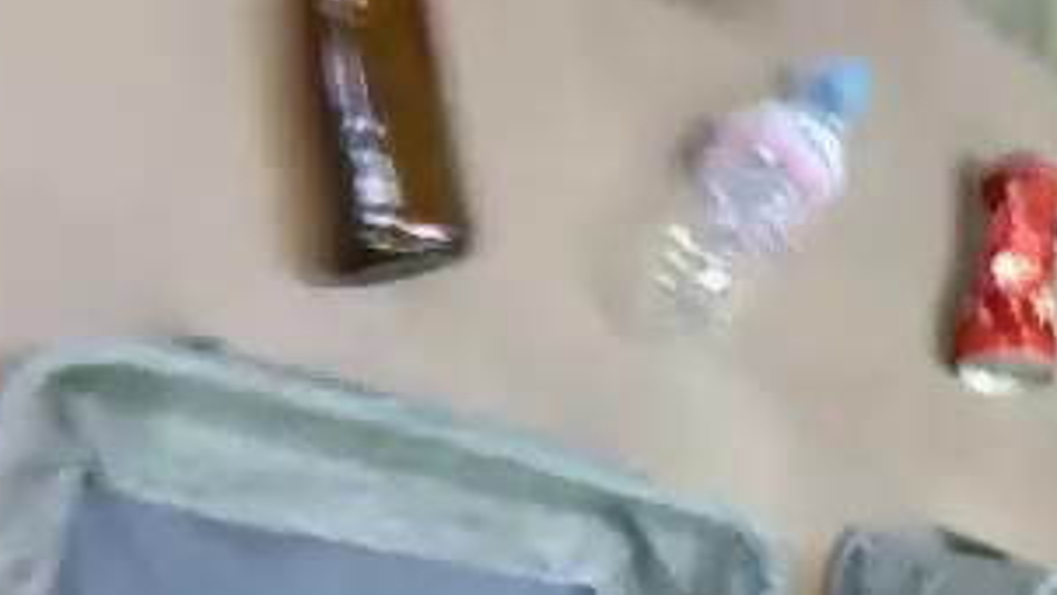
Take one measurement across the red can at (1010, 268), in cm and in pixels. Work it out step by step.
True size ≈ 12.4 cm
Opposite edges: (1004, 394), (1016, 160)
Apparent size = √((1016 − 1004)² + (394 − 160)²) = 234 px
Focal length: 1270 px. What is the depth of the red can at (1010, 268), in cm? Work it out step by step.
Distance from the camera = focal length × true size / apparent size = 1270 × 12.4 / 234 = 67.3 cm
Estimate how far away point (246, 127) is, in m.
0.435
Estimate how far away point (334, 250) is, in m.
0.434
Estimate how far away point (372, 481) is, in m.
0.437
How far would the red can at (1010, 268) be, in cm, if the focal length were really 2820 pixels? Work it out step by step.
Distance from the camera = focal length × true size / apparent size = 2820 × 12.4 / 234 = 149.4 cm
